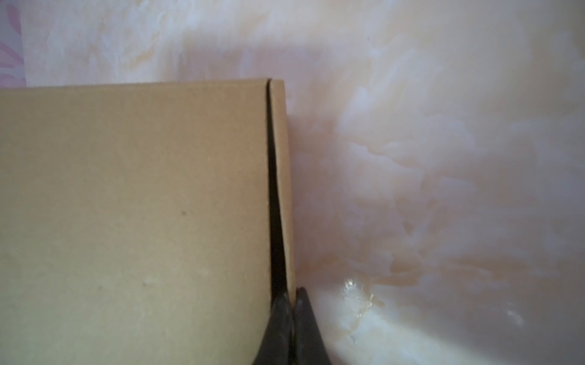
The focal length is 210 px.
Point (155, 186) lies at roughly 9 cm from the camera.
Point (136, 224) lies at roughly 10 cm from the camera.
The distance from point (127, 154) to point (58, 270) is 7 cm.
Point (373, 296) is at a depth of 11 cm.
Point (58, 270) lies at roughly 10 cm from the camera.
